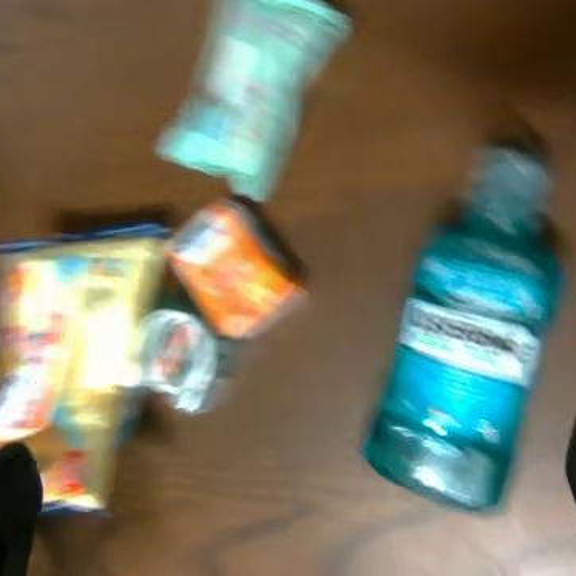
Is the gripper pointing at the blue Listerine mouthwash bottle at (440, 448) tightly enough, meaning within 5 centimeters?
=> nope
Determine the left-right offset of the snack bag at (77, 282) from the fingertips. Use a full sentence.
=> The sideways correction needed to align the end effector with the snack bag at (77, 282) is 14.0 centimeters left.
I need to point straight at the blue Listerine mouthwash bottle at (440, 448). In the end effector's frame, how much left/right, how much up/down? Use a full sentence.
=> Aligning the claw with the blue Listerine mouthwash bottle at (440, 448) in the gripper's frame takes 7.5 centimeters right and 10.8 centimeters down.
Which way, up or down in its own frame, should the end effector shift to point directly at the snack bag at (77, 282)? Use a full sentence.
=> For pointing at the snack bag at (77, 282), the required vertical shift in the gripper's frame is down.
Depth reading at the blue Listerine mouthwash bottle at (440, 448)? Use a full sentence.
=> By my estimate, the blue Listerine mouthwash bottle at (440, 448) is 25.5 centimeters from the camera.
